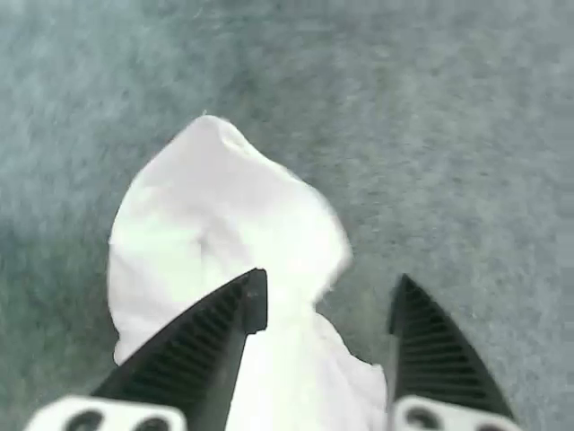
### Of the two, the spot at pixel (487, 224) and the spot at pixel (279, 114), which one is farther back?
the spot at pixel (487, 224)

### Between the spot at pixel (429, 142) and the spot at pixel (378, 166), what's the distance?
1.5 inches

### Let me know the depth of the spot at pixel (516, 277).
11.2 inches

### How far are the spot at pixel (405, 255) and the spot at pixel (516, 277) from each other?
3.4 inches

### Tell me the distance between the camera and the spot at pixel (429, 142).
10.2 inches

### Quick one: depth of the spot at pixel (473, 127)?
10.4 inches

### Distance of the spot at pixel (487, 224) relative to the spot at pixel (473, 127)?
2.6 inches

